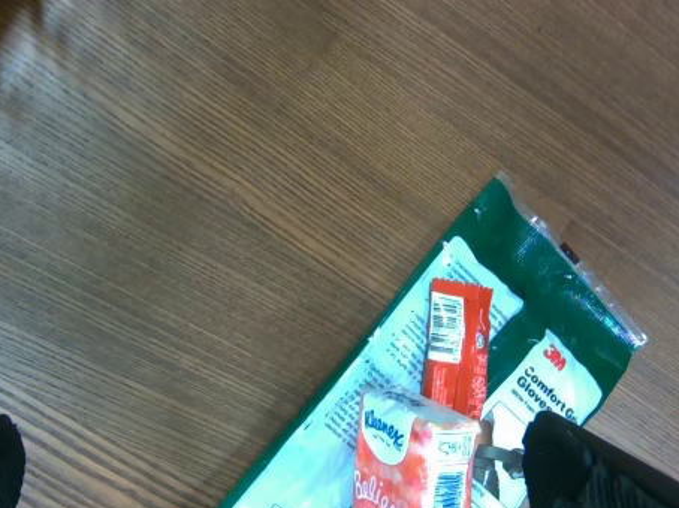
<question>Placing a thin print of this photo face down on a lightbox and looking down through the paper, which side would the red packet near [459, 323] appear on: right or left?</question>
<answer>left</answer>
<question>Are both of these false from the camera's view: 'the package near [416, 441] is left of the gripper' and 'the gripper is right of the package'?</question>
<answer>yes</answer>
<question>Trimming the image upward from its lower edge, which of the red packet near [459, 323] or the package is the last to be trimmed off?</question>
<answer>the red packet</answer>
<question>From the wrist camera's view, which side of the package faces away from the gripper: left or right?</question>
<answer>right</answer>
